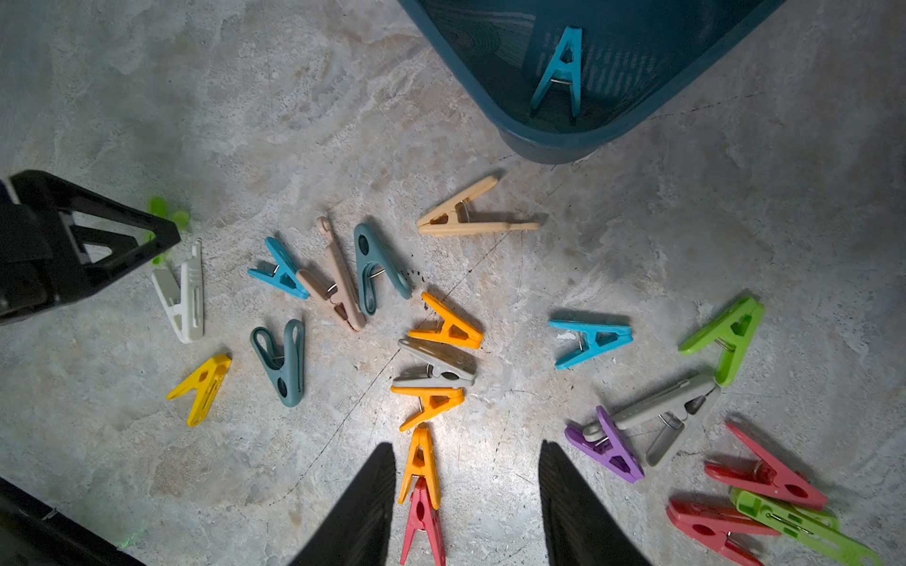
Q1. Which direction, as seen by the camera, would carry the red clothespin located at [772, 480] away from the orange pin located at [420, 464] rather than toward it: left or right?
A1. right

Q2. Which is horizontally closer to the right edge of the image, the orange pin located at [420, 464] or the red clothespin located at [772, 480]?
A2. the red clothespin

